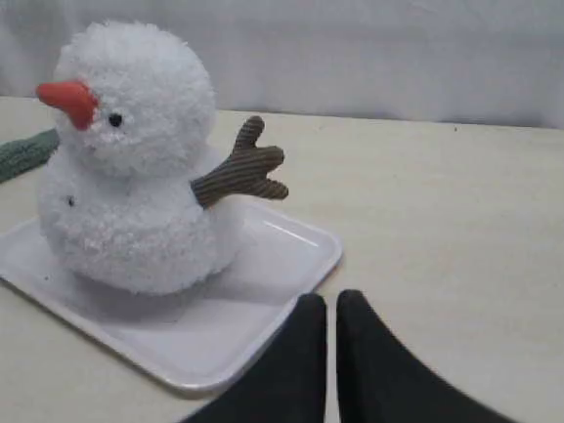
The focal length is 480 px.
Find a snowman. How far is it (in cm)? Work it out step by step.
Location: (128, 166)
Edges: (53, 82), (229, 260)
Apparent span = sqrt((229 - 53)^2 + (260 - 82)^2) = 250 px
Actual span ≈ 17.1 cm
Depth = focal length * actual span / apparent span = 480 * 17.1 / 250 = 32.8 cm
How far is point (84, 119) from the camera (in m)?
0.303
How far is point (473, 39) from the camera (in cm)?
62.1
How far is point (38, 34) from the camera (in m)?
0.651
